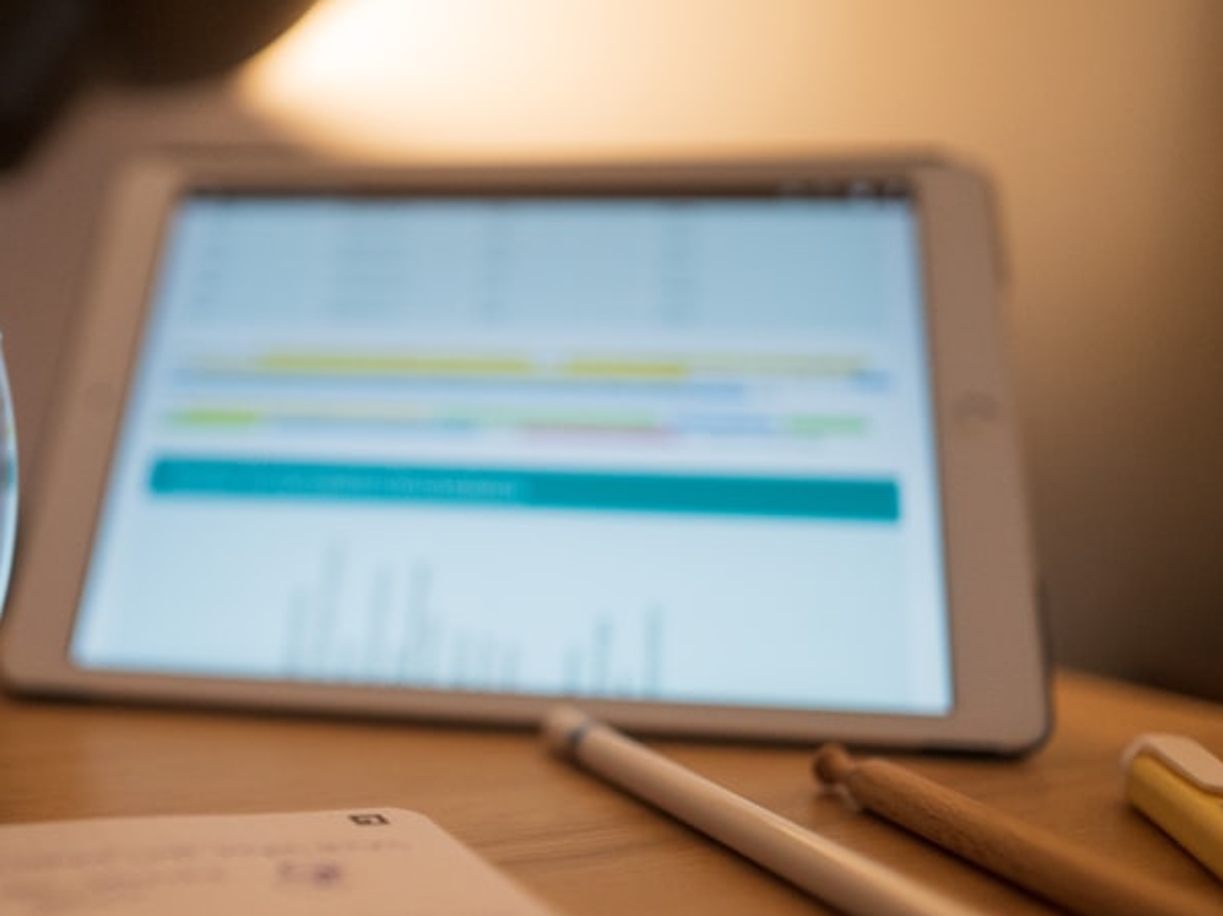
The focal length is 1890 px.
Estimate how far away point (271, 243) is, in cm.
54.0
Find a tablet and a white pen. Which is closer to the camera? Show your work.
Tablet: pixel (540, 448), depth ≈ 49.5 cm
White pen: pixel (874, 896), depth ≈ 31.7 cm
Compare the depths: 31.7 < 49.5
Answer: white pen
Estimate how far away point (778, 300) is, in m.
0.500
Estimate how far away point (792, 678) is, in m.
0.451
